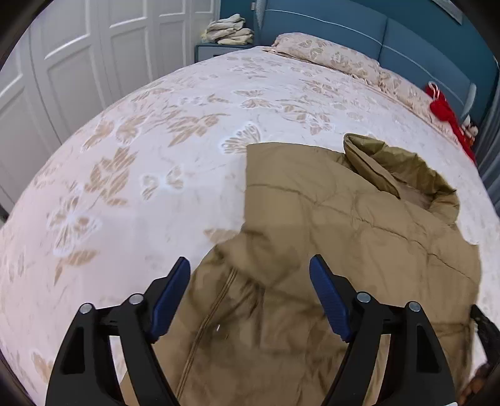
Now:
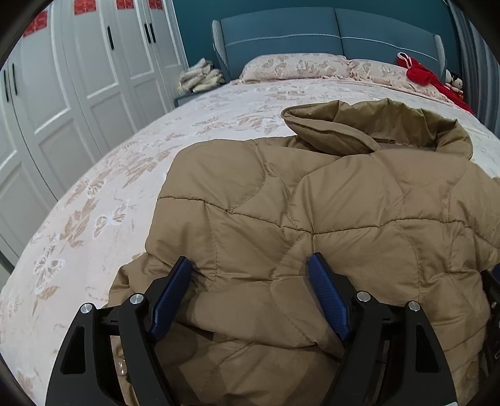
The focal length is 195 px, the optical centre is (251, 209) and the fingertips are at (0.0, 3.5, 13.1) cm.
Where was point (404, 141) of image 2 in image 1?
[412, 185]
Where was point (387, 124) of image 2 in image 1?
[406, 170]
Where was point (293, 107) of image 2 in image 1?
[352, 134]
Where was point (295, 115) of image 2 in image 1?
[352, 141]
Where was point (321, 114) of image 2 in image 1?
[368, 147]
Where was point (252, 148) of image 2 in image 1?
[323, 160]
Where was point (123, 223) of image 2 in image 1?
[184, 192]
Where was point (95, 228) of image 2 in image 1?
[143, 189]
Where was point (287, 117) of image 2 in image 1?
[347, 141]
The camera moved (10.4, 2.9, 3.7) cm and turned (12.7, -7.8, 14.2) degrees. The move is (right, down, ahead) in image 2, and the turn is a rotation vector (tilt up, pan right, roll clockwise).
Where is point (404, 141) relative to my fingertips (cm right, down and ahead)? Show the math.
In image 1: (412, 185)
Lens distortion: too large to triangulate
Depth by eye ~ 19.0 cm
Right of the camera ~ 20.8 cm
Down from the camera ~ -9.3 cm
Offset = (right, down, depth) - fingertips = (20.8, -9.3, 19.0) - (0.0, 3.5, 13.1) = (20.8, -12.8, 5.9) cm
Would closing now pinch that exact spot? no
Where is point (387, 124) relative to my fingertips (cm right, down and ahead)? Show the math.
In image 1: (406, 170)
Lens distortion: too large to triangulate
Depth by eye ~ 18.9 cm
Right of the camera ~ 17.7 cm
Down from the camera ~ -11.2 cm
Offset = (right, down, depth) - fingertips = (17.7, -11.2, 18.9) - (0.0, 3.5, 13.1) = (17.7, -14.7, 5.8) cm
Would closing now pinch that exact spot? no
